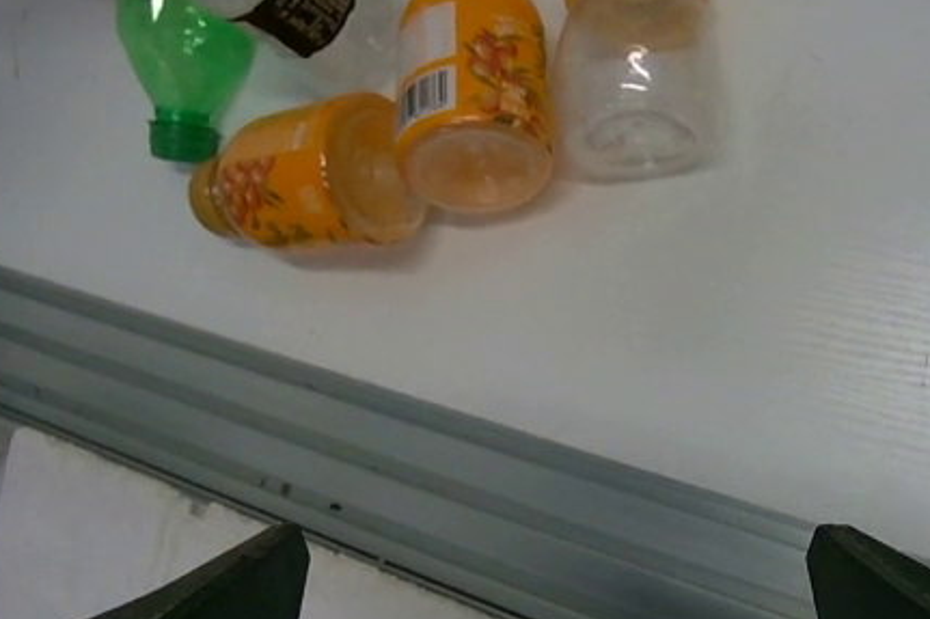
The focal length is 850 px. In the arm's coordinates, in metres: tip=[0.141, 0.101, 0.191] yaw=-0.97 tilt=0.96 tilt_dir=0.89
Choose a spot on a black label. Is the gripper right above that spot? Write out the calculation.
Black label: at (307, 9)
Spot straight below the gripper: (753, 495)
Offset right in the image ≈ -0.162 m
Offset up in the image ≈ 0.198 m
Image right, in the arm's axes = (cos(yaw), sin(yaw)) = (cos(-0.97), sin(-0.97)) = (0.565, -0.825)
Image up, in the arm's axes = (-sin(yaw), cos(yaw)) = (0.825, 0.565)
Move = offset right × image right + offset up × image up = -0.162 × (0.565, -0.825) + 0.198 × (0.825, 0.565) = (0.072, 0.246) m
Target = tip + move = (0.141, 0.101) + (0.072, 0.246) = (0.213, 0.347) m
Length of the move = √(0.072² + 0.246²) = 0.256 m
Lined up (within 0.02 m)? 0.256 ≥ 0.02, so no
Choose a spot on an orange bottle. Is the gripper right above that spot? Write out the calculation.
Orange bottle: at (475, 154)
Spot straight below the gripper: (753, 495)
Offset right in the image ≈ -0.092 m
Offset up in the image ≈ 0.132 m
Image right, in the arm's axes = (cos(yaw), sin(yaw)) = (cos(-0.97), sin(-0.97)) = (0.565, -0.825)
Image up, in the arm's axes = (-sin(yaw), cos(yaw)) = (0.825, 0.565)
Move = offset right × image right + offset up × image up = -0.092 × (0.565, -0.825) + 0.132 × (0.825, 0.565) = (0.057, 0.150) m
Target = tip + move = (0.141, 0.101) + (0.057, 0.150) = (0.198, 0.251) m
Length of the move = √(0.057² + 0.150²) = 0.160 m
Lined up (within 0.02 m)? 0.160 ≥ 0.02, so no
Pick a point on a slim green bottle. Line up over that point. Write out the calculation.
Slim green bottle: at (193, 59)
Spot straight below the gripper: (753, 495)
Offset right in the image ≈ -0.259 m
Offset up in the image ≈ 0.211 m
Image right, in the arm's axes = (cos(yaw), sin(yaw)) = (cos(-0.97), sin(-0.97)) = (0.565, -0.825)
Image up, in the arm's axes = (-sin(yaw), cos(yaw)) = (0.825, 0.565)
Move = offset right × image right + offset up × image up = -0.259 × (0.565, -0.825) + 0.211 × (0.825, 0.565) = (0.028, 0.333) m
Target = tip + move = (0.141, 0.101) + (0.028, 0.333) = (0.169, 0.434) m
Length of the move = √(0.028² + 0.333²) = 0.334 m
Lined up before moving (within 0.02 m)? 0.334 ≥ 0.02, so no
